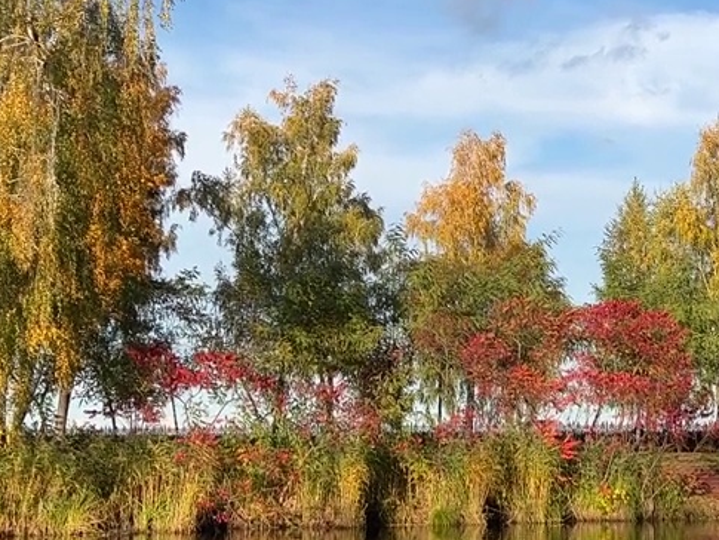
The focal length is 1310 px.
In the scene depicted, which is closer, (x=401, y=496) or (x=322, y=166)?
(x=401, y=496)

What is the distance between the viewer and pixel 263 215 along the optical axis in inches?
1706

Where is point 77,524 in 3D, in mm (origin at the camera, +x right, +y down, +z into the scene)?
(-5794, 5260, 28086)

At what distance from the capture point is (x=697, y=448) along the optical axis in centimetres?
3838

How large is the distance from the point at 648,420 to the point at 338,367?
829cm

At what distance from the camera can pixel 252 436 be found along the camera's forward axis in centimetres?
3128

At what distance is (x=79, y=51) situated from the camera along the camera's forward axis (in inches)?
974

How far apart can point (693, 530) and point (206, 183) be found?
60.4 ft

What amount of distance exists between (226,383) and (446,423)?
584 cm

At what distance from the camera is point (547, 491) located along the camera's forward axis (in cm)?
3284

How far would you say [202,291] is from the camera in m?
37.3

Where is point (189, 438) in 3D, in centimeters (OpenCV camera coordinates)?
(-382, 380, 3038)

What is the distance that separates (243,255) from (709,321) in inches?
658

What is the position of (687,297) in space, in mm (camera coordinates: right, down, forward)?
(11760, 1001, 46190)

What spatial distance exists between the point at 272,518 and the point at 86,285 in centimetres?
746

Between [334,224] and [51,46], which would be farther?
[334,224]

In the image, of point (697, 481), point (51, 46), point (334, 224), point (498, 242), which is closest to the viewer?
point (51, 46)

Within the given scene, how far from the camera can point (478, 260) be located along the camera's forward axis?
150ft

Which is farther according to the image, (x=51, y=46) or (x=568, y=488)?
(x=568, y=488)

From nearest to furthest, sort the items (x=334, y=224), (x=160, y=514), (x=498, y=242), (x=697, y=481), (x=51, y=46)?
(x=51, y=46)
(x=160, y=514)
(x=697, y=481)
(x=334, y=224)
(x=498, y=242)

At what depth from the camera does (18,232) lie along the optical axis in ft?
77.2

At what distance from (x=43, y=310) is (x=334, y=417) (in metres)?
9.82

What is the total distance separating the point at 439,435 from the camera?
109 feet
